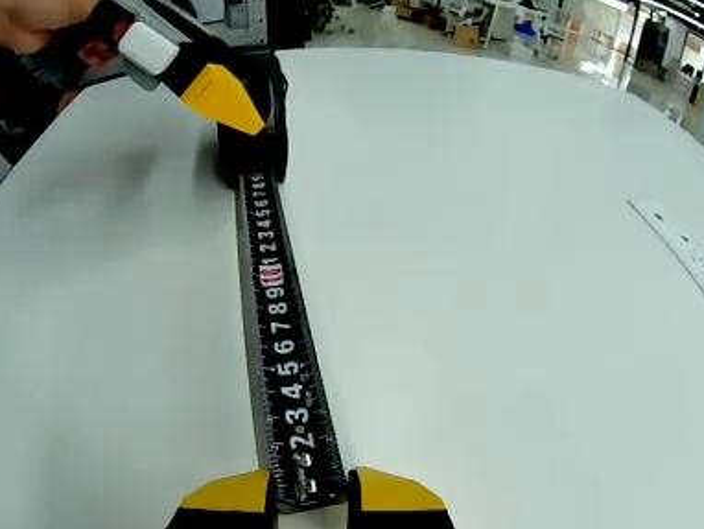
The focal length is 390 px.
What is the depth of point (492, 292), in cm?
19.1
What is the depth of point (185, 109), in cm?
36.5
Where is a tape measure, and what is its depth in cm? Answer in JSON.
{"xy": [292, 408], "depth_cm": 12.9}
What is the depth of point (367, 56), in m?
0.51
